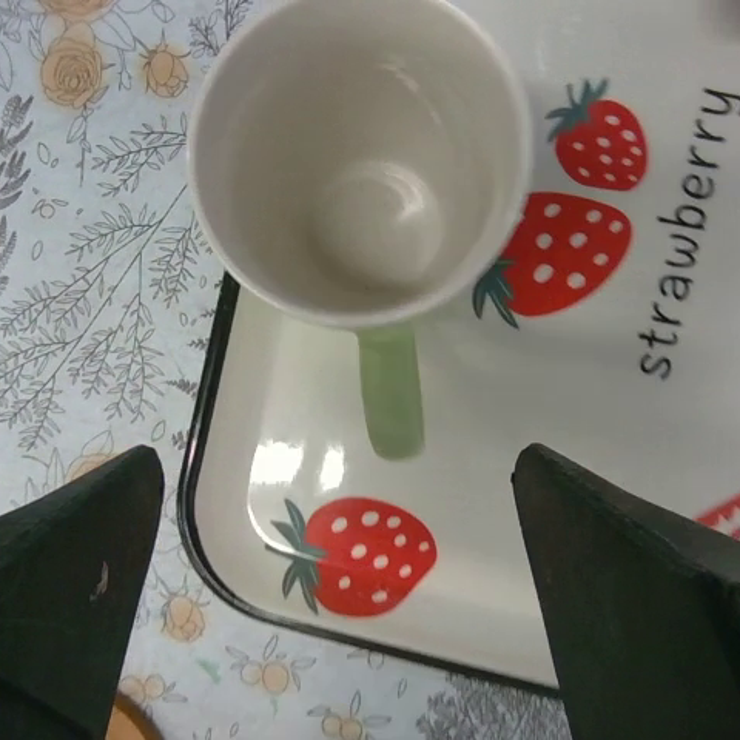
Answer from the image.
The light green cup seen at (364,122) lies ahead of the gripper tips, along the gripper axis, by 12.3 centimetres.
